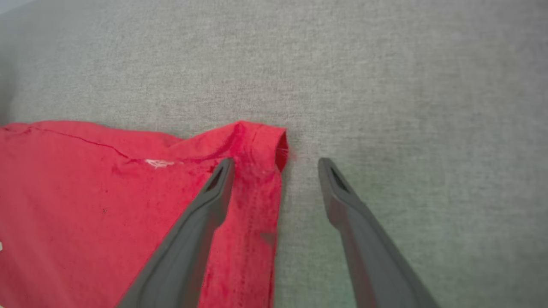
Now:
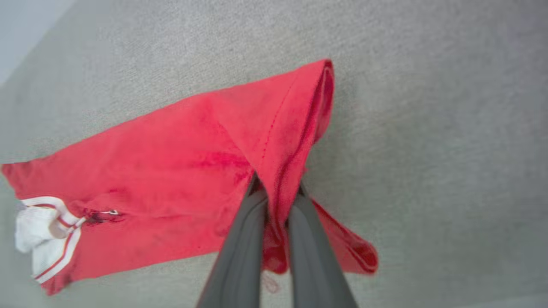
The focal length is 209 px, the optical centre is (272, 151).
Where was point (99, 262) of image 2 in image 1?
out of view
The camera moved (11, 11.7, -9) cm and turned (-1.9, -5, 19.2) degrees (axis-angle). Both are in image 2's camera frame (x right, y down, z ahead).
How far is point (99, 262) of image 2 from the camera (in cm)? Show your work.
In image 1: out of view, so can't triangulate
Depth by eye ≈ 24.5 cm
